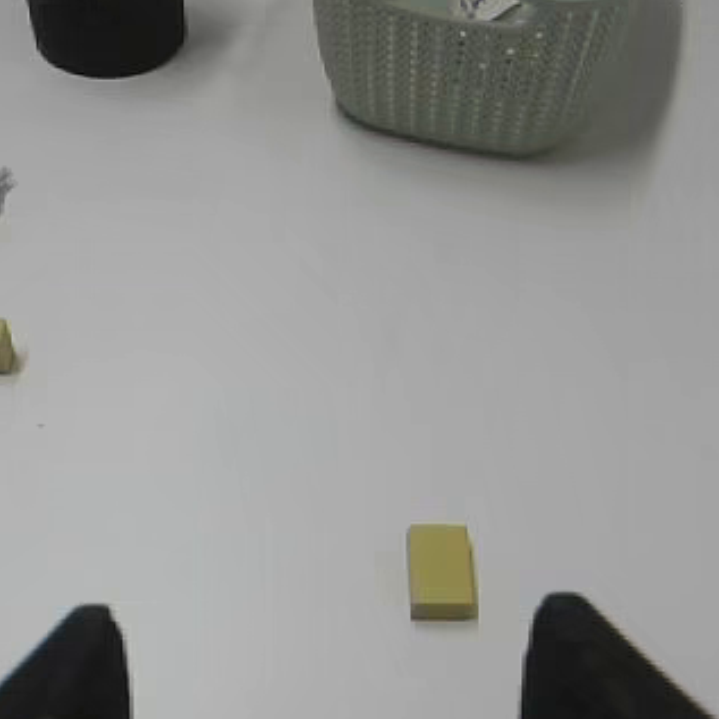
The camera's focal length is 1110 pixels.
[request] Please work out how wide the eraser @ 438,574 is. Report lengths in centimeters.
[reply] about 2.2 centimeters
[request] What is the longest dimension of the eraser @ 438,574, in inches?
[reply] about 1.3 inches
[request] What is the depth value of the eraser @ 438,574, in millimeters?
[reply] about 377 millimeters
